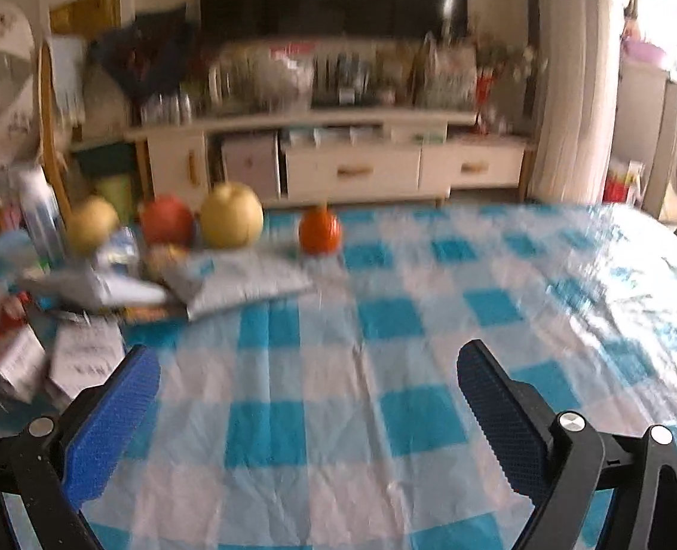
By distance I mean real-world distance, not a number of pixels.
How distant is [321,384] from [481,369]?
0.192 m

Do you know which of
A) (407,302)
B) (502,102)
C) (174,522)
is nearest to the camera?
(174,522)

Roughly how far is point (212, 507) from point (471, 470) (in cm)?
16.5

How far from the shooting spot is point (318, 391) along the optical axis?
0.879 ft

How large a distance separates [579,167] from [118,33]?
2134mm

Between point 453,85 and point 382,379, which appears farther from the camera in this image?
point 453,85

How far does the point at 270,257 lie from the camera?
0.405 metres

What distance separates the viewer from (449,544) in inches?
6.52

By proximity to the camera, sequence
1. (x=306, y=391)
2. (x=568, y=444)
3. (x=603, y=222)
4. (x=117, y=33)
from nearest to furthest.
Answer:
(x=568, y=444) < (x=306, y=391) < (x=603, y=222) < (x=117, y=33)

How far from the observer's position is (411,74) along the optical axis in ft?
4.582

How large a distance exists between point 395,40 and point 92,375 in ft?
5.536

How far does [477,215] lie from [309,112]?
98.7 cm

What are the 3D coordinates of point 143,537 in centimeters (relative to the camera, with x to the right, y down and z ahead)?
(-11.2, 16.3, 15.7)

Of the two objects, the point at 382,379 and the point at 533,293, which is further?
the point at 533,293

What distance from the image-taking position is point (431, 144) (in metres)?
1.408

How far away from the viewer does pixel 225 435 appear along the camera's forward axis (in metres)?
0.230

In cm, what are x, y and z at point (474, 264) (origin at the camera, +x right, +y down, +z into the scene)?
(15.9, -1.0, 41.0)

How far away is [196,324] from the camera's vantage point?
1.064ft

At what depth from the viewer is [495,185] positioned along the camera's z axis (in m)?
1.561

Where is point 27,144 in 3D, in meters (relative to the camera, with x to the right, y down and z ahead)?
(-1.215, -0.483, 0.986)

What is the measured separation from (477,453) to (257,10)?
1634mm

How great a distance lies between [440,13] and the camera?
1318mm

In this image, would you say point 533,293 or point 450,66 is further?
point 450,66
